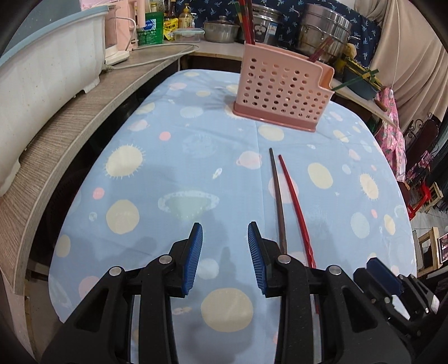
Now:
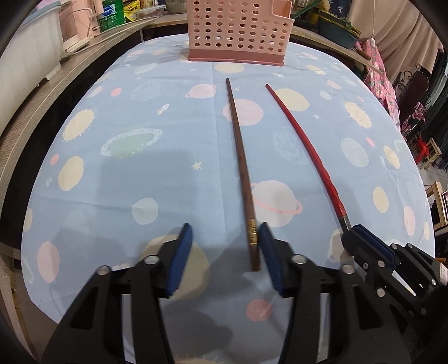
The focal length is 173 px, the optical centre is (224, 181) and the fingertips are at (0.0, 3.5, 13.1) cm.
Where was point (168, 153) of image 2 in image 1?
[226, 222]
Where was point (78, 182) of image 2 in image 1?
[133, 230]
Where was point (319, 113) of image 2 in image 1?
[339, 190]
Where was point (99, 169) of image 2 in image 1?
[158, 223]
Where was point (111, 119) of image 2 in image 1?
[165, 171]
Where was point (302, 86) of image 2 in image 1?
[329, 159]
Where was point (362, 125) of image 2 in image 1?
[371, 197]
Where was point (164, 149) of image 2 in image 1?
[221, 218]
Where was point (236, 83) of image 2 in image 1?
[278, 154]
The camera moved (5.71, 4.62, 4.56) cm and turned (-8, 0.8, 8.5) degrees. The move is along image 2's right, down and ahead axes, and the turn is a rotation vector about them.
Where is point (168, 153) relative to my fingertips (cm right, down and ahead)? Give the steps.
In image 1: (226, 222)
Lens distortion: small
With the camera's turn undone = (226, 222) rotated by (8, -0.8, -8.5) degrees = (228, 197)
Disparity in x = 228 - 168 = 60 px
Pixels from centre = 228 - 224 = 4 px
Depth = (focal length × move right - pixels from centre × move ahead) / disparity = (173 × 5.71 - 4 × 4.56) / 60 = (987.83 - 18.24) / 60 = 969.59 / 60 = 16.2 cm
Right of the camera ≈ -5.5 cm
Down from the camera ≈ -2.7 cm
From the fingertips = (right, down, depth) - fingertips = (-5.5, -2.7, 16.2) - (0.0, 3.5, 13.1) = (-5.5, -6.2, 3.1) cm
Between the fingers? no
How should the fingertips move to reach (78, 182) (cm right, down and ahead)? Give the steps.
In image 1: (133, 230)
Lens distortion: too large to triangulate
Estimated depth ≈ 13.6 cm
Right of the camera ≈ -15.7 cm
Down from the camera ≈ 0.1 cm
From the fingertips = (right, down, depth) - fingertips = (-15.7, 0.1, 13.6) - (0.0, 3.5, 13.1) = (-15.7, -3.4, 0.5) cm
Between the fingers? no
